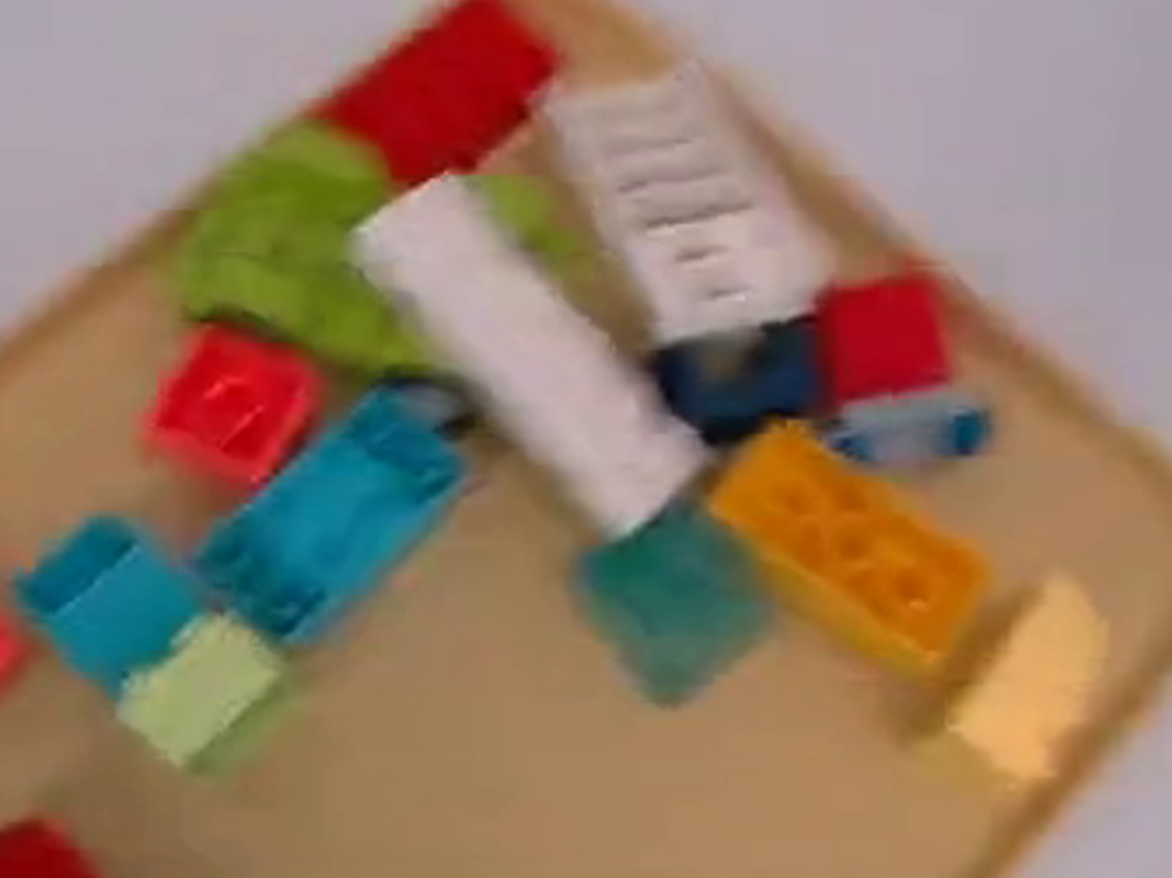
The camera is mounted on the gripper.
Operator: Across, is the red block near (449, 92) bigger than 2 cm? Write 1 for yes and 0 for no.
Robot: 1
Operator: What distance is there between the orange-yellow brick near (837, 536) and the red block near (449, 92) (cm)? No need to be exact.
Robot: About 16 cm.
Operator: I'm curious how wide the orange-yellow brick near (837, 536) is. Report lengths in cm. No need to be exact.
Robot: About 4 cm.
Operator: How far should the jaws open to grab the teal block near (673, 596) (cm)? No need to be exact.
Robot: About 4 cm.
Operator: Length of the orange-yellow brick near (837, 536) (longest side) (cm)? No need to be exact.
Robot: About 7 cm.
Operator: Wider than 3.8 cm? I mean the pale yellow block near (1030, 694). Write 1 for yes and 0 for no.
Robot: 0
